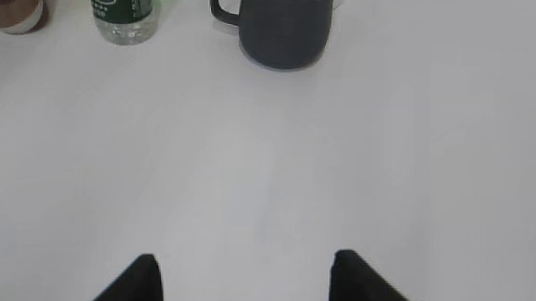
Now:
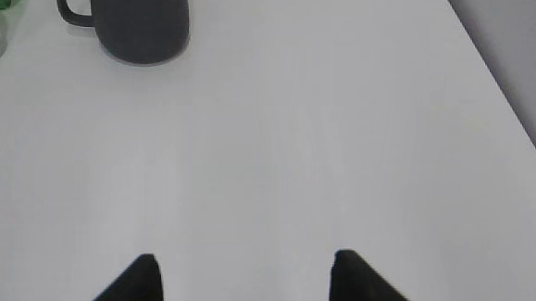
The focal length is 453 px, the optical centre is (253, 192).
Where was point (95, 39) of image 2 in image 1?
[236, 37]
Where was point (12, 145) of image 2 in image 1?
[143, 121]
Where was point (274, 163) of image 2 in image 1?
[385, 191]
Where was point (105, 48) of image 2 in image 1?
[244, 47]
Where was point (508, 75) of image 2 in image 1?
out of view
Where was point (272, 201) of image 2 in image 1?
[375, 230]
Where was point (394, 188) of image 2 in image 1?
[515, 248]
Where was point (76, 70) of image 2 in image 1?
[212, 63]
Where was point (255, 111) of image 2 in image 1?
[377, 135]
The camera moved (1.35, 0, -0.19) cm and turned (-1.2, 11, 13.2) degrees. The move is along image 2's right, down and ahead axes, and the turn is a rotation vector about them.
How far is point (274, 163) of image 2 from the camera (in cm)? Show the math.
In image 1: (385, 191)
Lens distortion: small
With the camera's turn undone = (385, 191) rotated by (1.2, -11, -13.2) degrees = (291, 162)
Parallax in x = 291 - 274 = 17 px
Pixels from centre = 291 - 253 = 38 px
Depth = (focal length · move right - pixels from centre · move ahead) / parallax = (453 · 1.35 - 38 · (-0.19)) / 17 = (611.55 - (-7.22)) / 17 = 618.77 / 17 = 36.4 cm
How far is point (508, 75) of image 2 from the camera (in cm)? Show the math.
In image 1: out of view, so can't triangulate
Depth by eye ≈ 45.4 cm
